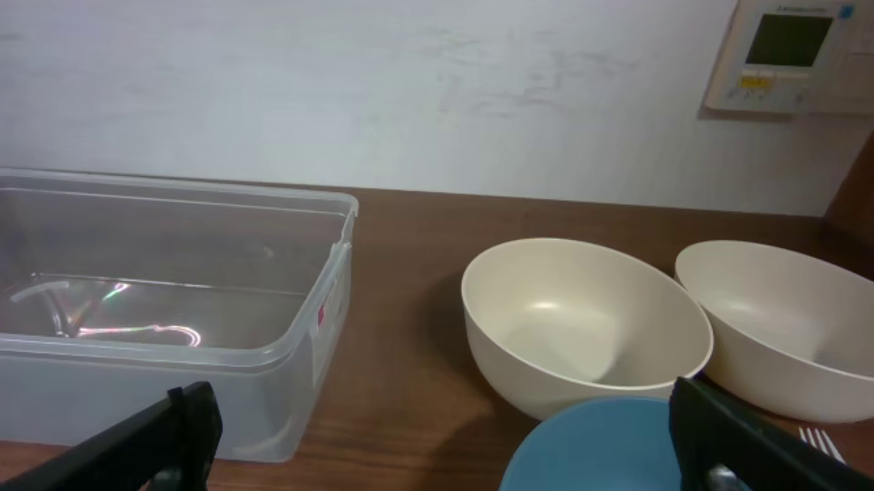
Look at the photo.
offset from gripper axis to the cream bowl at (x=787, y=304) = 0.319 metres to the right, 0.144 metres down
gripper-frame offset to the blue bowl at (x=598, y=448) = 0.089 metres to the right, 0.129 metres down, 0.101 metres forward
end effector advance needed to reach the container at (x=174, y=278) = 0.275 metres
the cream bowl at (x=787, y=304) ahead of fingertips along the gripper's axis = 0.270 metres
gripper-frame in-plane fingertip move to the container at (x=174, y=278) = 0.236 metres to the left, 0.122 metres down
